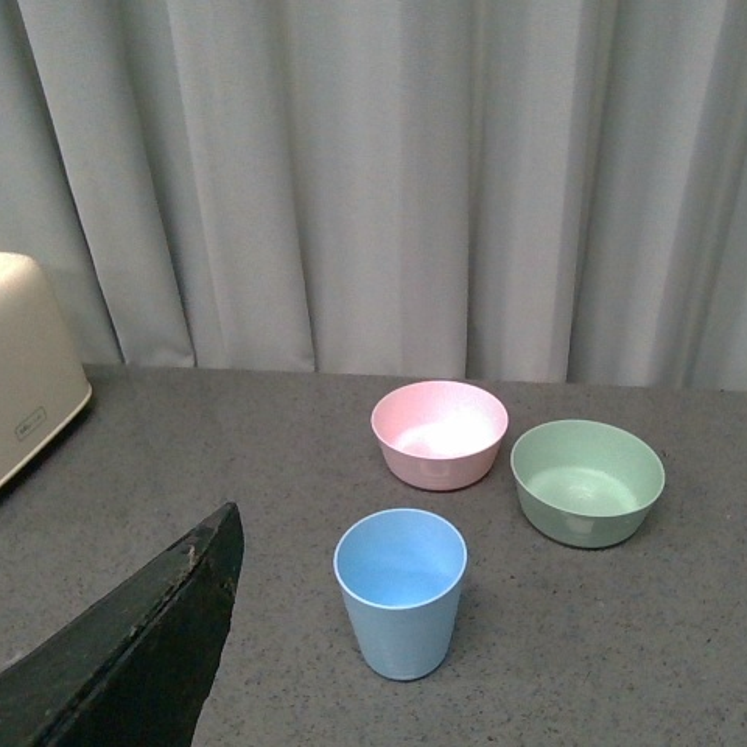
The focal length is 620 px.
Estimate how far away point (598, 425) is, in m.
0.537
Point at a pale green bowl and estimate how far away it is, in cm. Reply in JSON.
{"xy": [590, 481], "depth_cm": 53.7}
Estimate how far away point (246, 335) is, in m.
0.684
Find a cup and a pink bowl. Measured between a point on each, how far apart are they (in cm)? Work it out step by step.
Cup: pixel (399, 561), depth ≈ 41.0 cm
Pink bowl: pixel (438, 428), depth ≈ 60.5 cm
Offset across the image ≈ 7.8 cm
Depth offset = 60.5 - 41.0 = 19.5 cm
Distance = √(offset across the image² + depth offset²) = √(7.8² + 19.5²) = 21.0 cm
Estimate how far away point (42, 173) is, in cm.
60.4
